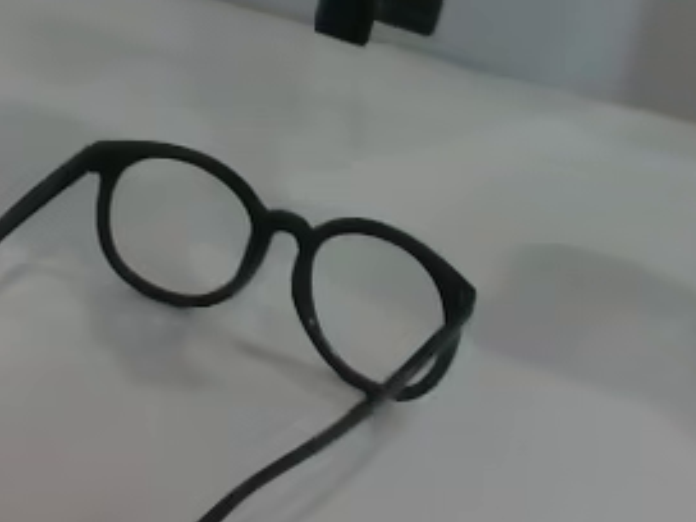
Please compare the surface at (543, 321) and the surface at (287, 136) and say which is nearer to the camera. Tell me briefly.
the surface at (543, 321)
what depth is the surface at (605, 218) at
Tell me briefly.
Roughly 69.9cm.
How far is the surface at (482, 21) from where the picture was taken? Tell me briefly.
88.5cm, roughly.
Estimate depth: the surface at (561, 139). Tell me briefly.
It's about 79.5cm away.
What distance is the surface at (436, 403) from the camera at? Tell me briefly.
Looks like 50.9cm.
